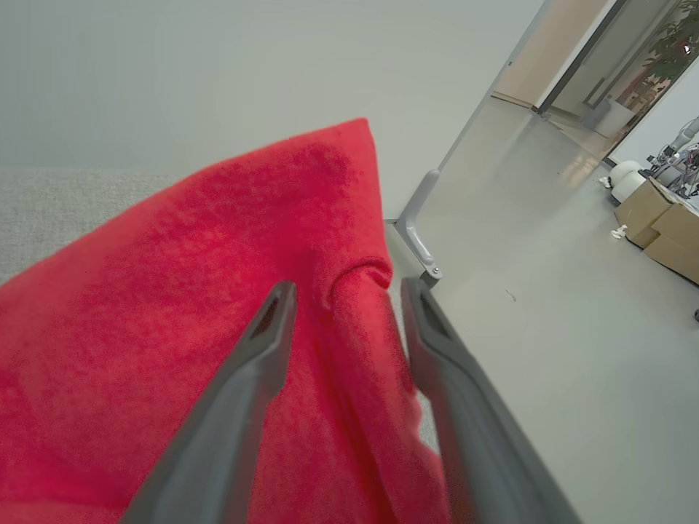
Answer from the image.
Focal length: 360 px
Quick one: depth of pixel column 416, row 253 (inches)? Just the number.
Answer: 41.5
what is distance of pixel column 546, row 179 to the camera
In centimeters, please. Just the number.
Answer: 220.7
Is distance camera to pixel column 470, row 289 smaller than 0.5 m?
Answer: nope
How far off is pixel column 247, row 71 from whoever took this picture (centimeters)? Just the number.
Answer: 50.4
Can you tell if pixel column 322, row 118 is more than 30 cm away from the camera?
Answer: yep
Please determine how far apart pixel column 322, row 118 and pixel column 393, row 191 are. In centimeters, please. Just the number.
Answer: 29.9
